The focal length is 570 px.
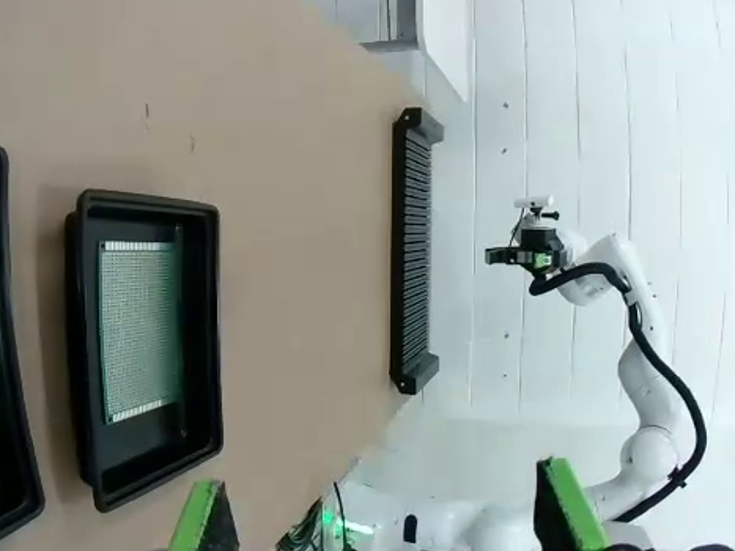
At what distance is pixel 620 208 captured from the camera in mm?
1923

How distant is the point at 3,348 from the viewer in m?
0.236

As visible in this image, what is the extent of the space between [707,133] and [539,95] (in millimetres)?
656

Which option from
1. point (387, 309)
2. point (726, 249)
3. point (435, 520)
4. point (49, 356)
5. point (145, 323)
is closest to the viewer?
point (49, 356)

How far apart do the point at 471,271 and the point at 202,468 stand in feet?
5.791

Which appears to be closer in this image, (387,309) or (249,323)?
(249,323)

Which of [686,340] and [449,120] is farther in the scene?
[449,120]

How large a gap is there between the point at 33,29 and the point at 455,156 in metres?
1.941

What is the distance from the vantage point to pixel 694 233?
71.99 inches

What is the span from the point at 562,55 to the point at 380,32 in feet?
2.457

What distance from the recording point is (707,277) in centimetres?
181.2

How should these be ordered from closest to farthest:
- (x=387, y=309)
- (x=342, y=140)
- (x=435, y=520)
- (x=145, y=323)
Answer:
(x=145, y=323) < (x=342, y=140) < (x=387, y=309) < (x=435, y=520)

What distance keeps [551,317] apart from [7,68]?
199.3cm

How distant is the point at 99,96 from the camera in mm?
327

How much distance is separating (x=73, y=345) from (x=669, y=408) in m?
0.798

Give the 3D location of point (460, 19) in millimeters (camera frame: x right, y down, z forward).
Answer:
(257, -736, 1507)

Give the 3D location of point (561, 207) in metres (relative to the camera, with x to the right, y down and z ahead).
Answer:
(0.706, -0.257, 1.997)

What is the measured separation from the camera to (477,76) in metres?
2.063

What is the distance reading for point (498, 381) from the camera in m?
2.100

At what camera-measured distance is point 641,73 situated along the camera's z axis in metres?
1.864

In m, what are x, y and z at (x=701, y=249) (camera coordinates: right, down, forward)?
(1.206, -0.108, 1.821)

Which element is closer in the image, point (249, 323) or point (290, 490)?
point (249, 323)

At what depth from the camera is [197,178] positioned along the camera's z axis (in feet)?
1.434
